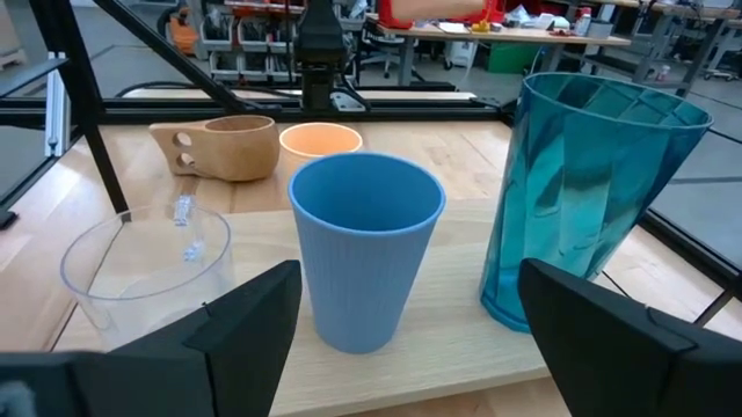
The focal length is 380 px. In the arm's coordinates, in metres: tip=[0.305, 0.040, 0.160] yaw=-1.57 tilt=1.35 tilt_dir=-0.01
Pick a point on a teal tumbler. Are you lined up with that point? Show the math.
Teal tumbler: pixel (609, 133)
Spot straight below the gripper: below the image
Error right in the image ≈ 0.094 m
Error up in the image ≈ 0.077 m
Image right, in the arm's axes = (cos(yaw), sin(yaw)) = (cos(-1.57), sin(-1.57)) = (0.001, -1.000)
Image up, in the arm's axes = (-sin(yaw), cos(yaw)) = (1.000, 0.001)
Move = error right × image right + error up × image up = 0.094 × (0.001, -1.000) + 0.077 × (1.000, 0.001) = (0.077, -0.094) m
Target = tip + move = (0.305, 0.040) + (0.077, -0.094) = (0.382, -0.054) m
Length of the move = √(0.077² + (-0.094)²) = 0.122 m
Lined up (within 0.02 m)? 0.122 ≥ 0.02, so no
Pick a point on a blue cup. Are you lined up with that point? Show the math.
Blue cup: pixel (366, 197)
Spot straight below the gripper: below the image
Error right in the image ≈ -0.013 m
Error up in the image ≈ 0.126 m
Image right, in the arm's axes = (cos(yaw), sin(yaw)) = (cos(-1.57), sin(-1.57)) = (0.001, -1.000)
Image up, in the arm's axes = (-sin(yaw), cos(yaw)) = (1.000, 0.001)
Move = error right × image right + error up × image up = -0.013 × (0.001, -1.000) + 0.126 × (1.000, 0.001) = (0.126, 0.013) m
Target = tip + move = (0.305, 0.040) + (0.126, 0.013) = (0.431, 0.053) m
Length of the move = √(0.126² + 0.013²) = 0.127 m
Lined up (within 0.02 m)? 0.127 ≥ 0.02, so no
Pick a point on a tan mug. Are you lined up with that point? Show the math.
Tan mug: pixel (225, 148)
Spot straight below the gripper: below the image
Error right in the image ≈ -0.180 m
Error up in the image ≈ 0.329 m
Image right, in the arm's axes = (cos(yaw), sin(yaw)) = (cos(-1.57), sin(-1.57)) = (0.001, -1.000)
Image up, in the arm's axes = (-sin(yaw), cos(yaw)) = (1.000, 0.001)
Move = error right × image right + error up × image up = -0.180 × (0.001, -1.000) + 0.329 × (1.000, 0.001) = (0.329, 0.180) m
Target = tip + move = (0.305, 0.040) + (0.329, 0.180) = (0.634, 0.220) m
Length of the move = √(0.329² + 0.180²) = 0.375 m
Lined up (within 0.02 m)? 0.375 ≥ 0.02, so no
